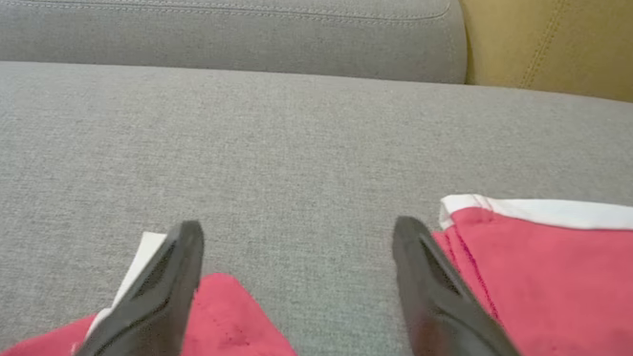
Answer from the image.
[request] How much distance separates the camera from pixel x=554, y=268? Tell me briefly.
[reply] 158 mm.
[request] please estimate depth for pixel x=331, y=288
Answer in a sentence.
[reply] That's 190 mm.
[request] Is pixel x=616, y=337 less than 200 mm away from where the picture was taken?
[reply] Yes.
[request] Does the camera see pixel x=497, y=354 from a shorter distance than pixel x=426, y=175?
[reply] Yes.
[request] depth from camera for pixel x=603, y=311
Tell me briefly.
[reply] Somewhere near 144 mm.
[request] From the camera, how far is pixel x=54, y=281? Tell me briefly.
[reply] Roughly 178 mm from the viewpoint.
[request] What distance separates pixel x=616, y=337 from pixel x=426, y=175? Tell me briefly.
[reply] ~130 mm
